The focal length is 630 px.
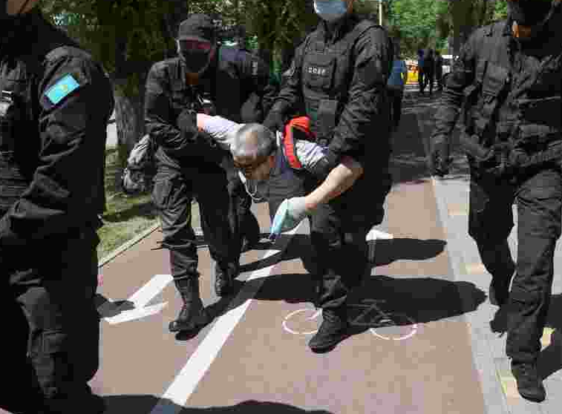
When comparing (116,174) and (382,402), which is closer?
(382,402)

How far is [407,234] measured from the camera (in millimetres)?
6835

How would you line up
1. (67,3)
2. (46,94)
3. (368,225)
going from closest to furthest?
(46,94)
(368,225)
(67,3)

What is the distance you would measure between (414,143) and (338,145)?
10.2m

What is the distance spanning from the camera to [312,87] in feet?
13.5

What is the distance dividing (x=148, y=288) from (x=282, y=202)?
240 cm

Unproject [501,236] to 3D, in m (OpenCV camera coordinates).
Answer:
(1.45, 0.19, 4.20)

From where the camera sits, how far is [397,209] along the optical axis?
8.00m

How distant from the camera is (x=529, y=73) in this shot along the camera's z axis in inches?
143

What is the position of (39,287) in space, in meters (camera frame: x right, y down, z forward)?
(-0.94, 0.31, 2.43)

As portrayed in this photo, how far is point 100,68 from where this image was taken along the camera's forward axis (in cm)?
248

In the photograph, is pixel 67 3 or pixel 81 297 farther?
pixel 67 3

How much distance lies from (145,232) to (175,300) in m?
2.26

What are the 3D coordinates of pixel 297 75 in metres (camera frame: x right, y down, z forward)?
(0.11, -0.90, 4.28)

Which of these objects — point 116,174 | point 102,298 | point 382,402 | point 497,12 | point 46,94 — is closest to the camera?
point 46,94

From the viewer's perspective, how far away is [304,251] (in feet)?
20.9

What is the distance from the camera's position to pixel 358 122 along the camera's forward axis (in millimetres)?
3740

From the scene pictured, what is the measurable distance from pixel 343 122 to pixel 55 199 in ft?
6.55

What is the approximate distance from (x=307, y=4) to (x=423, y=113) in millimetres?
5872

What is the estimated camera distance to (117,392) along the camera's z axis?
376 cm

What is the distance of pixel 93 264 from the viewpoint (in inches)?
104

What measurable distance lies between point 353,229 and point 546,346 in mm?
1410

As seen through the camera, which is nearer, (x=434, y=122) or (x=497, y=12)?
(x=434, y=122)
